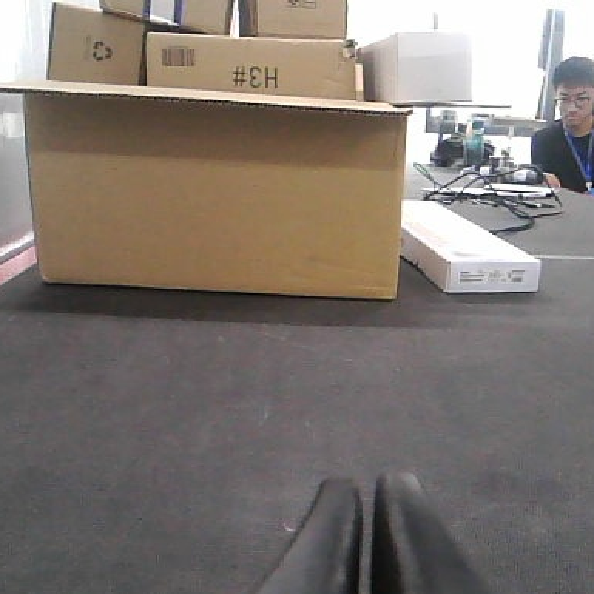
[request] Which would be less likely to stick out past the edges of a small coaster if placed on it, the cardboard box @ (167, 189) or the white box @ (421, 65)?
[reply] the white box
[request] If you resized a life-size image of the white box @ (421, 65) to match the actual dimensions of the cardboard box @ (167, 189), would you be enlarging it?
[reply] yes
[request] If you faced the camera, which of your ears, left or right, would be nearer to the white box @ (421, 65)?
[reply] left
